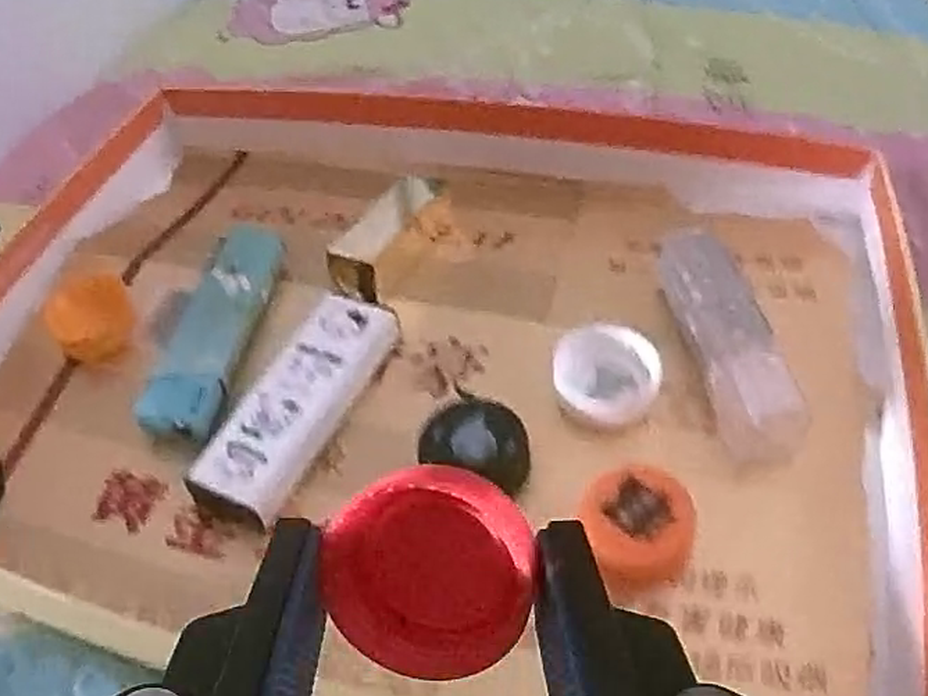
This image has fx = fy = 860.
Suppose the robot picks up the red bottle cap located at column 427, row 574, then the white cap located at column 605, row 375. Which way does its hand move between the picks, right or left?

Right

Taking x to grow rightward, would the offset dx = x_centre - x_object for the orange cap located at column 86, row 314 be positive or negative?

Positive

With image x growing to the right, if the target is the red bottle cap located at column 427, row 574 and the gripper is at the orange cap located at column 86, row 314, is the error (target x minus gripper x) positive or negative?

Positive

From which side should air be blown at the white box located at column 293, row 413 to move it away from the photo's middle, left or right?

Right

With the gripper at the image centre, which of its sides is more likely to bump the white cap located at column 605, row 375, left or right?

Right

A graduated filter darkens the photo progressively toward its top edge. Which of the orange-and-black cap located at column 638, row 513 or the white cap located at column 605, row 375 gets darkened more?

The white cap

